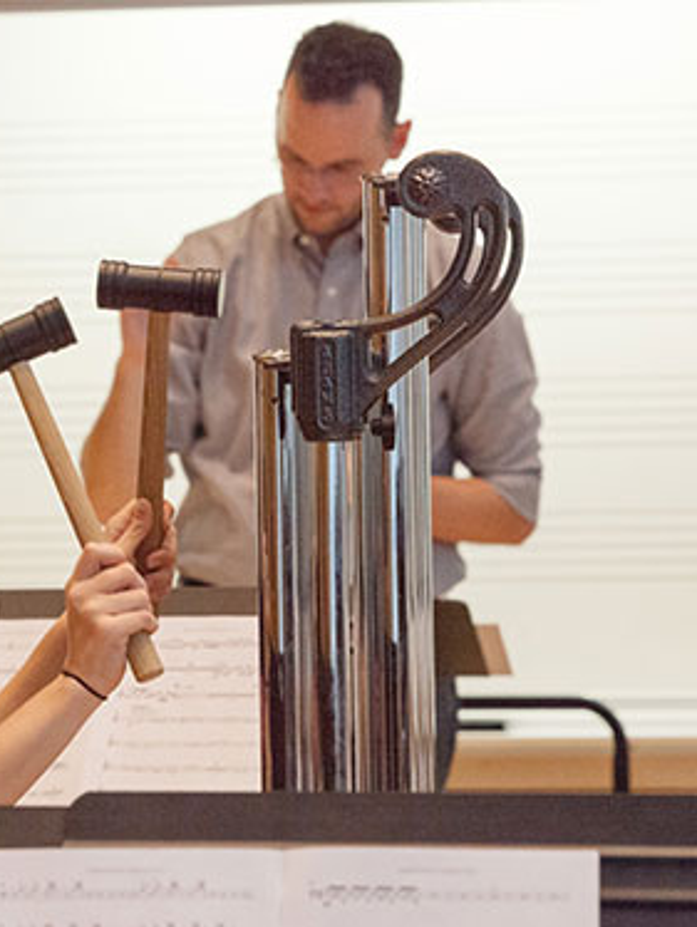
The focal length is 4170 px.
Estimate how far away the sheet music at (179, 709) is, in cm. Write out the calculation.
Opposite edges: (175, 617), (175, 791)
True size ≈ 18.5 cm
Size in pixels = 791 - 617 = 174 px
Depth = focal length × true size / size in pixels = 4170 × 18.5 / 174 = 443.4 cm
